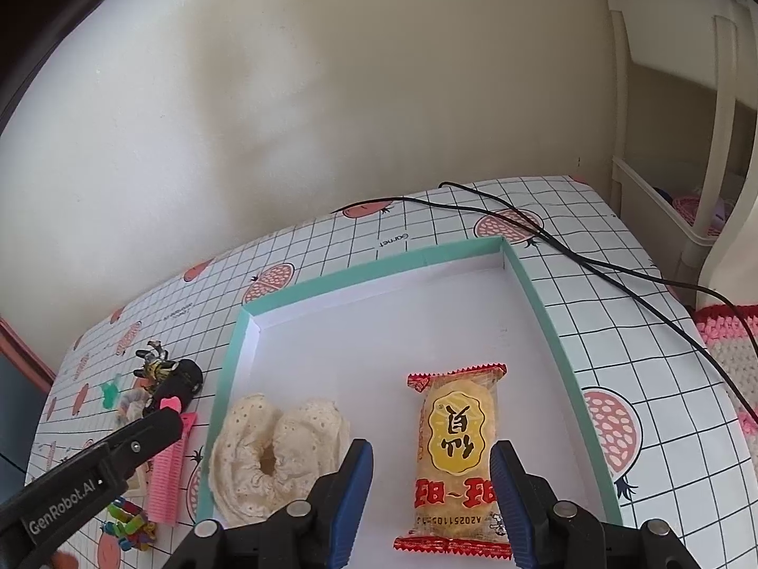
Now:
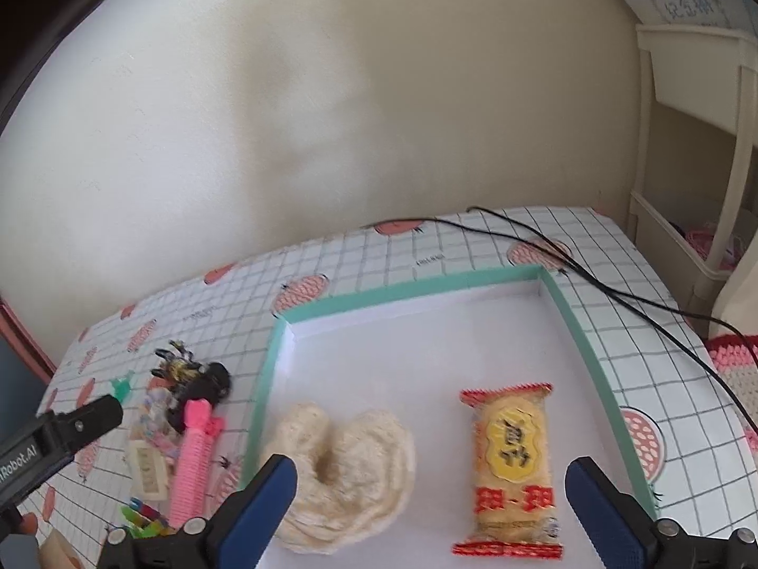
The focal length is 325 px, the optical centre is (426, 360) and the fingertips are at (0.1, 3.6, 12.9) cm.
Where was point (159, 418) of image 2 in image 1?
[138, 417]
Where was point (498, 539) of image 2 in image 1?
[441, 534]
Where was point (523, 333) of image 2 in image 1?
[483, 310]
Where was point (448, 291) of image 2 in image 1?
[406, 271]
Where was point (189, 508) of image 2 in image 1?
[163, 502]
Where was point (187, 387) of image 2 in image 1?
[162, 385]
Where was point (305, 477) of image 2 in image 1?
[249, 469]
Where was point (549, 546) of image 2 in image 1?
[497, 544]
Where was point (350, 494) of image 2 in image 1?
[288, 485]
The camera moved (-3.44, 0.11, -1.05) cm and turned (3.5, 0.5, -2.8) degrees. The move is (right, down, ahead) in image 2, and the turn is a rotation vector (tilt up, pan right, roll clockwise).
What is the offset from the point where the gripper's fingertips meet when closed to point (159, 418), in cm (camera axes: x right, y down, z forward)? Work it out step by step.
Same point in image 1: (138, 417)
Lens distortion: too large to triangulate
Estimated depth ≈ 20.3 cm
Right of the camera ≈ -22.7 cm
Down from the camera ≈ 4.9 cm
From the fingertips = (right, down, depth) - fingertips = (-22.7, 4.9, 20.3) - (0.1, 3.6, 12.9) = (-22.8, 1.3, 7.4) cm
Is that point where the fingertips would close? no
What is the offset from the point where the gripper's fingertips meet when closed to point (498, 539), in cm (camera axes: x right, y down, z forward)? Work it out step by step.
Same point in image 1: (441, 534)
Lens distortion: too large to triangulate
Estimated depth ≈ 14.2 cm
Right of the camera ≈ 3.5 cm
Down from the camera ≈ 8.9 cm
From the fingertips = (right, down, depth) - fingertips = (3.5, 8.9, 14.2) - (0.1, 3.6, 12.9) = (3.4, 5.3, 1.3) cm
Is that point where the fingertips would close? no
